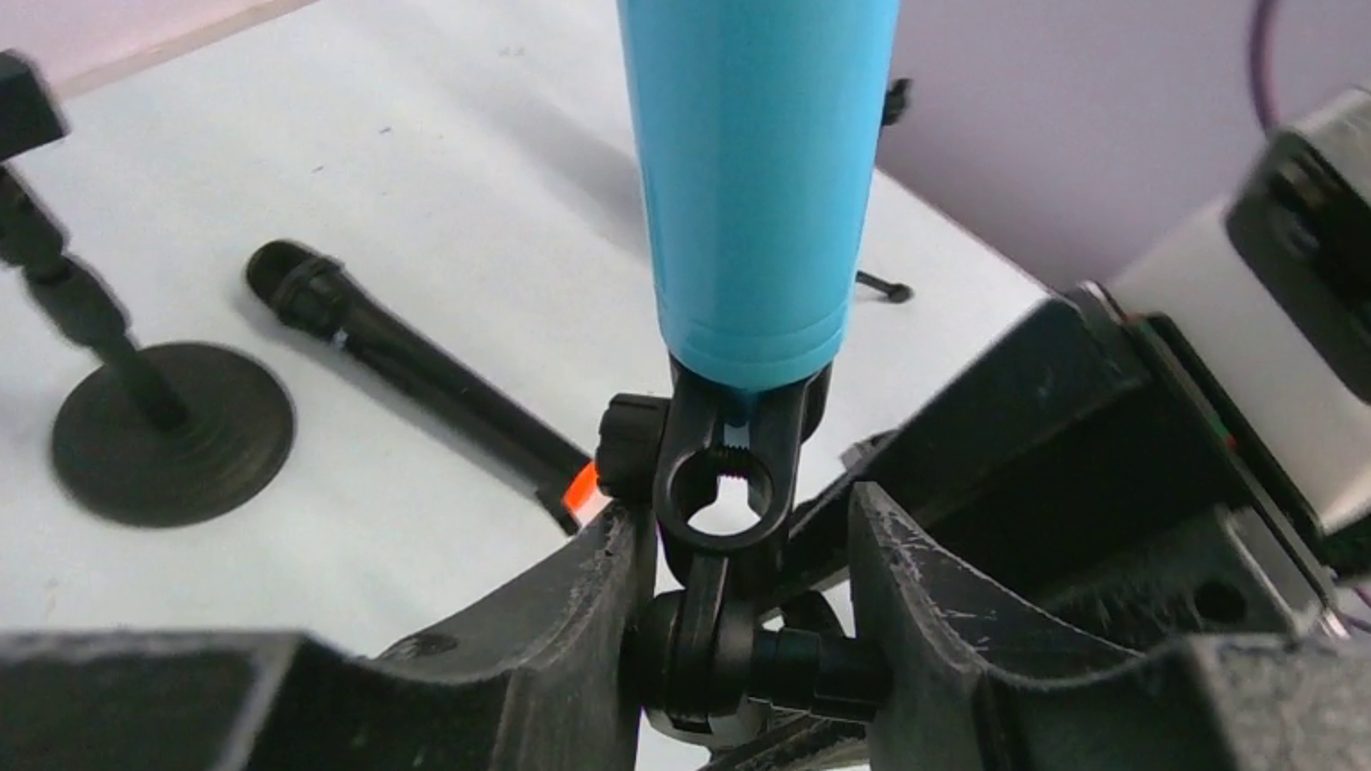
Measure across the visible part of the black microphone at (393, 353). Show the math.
True span: about 22.9 cm
Endpoints: (255, 252), (571, 484)
Apparent span = sqrt((571 - 255)^2 + (484 - 252)^2) = 392 px
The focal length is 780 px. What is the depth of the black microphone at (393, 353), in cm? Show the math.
Depth = focal length * true span / apparent span = 780 * 22.9 / 392 = 45.6 cm
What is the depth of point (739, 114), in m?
0.086
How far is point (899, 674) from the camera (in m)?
0.092
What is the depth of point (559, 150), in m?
0.608
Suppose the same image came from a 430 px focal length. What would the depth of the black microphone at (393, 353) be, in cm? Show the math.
Depth = focal length * true span / apparent span = 430 * 22.9 / 392 = 25.1 cm
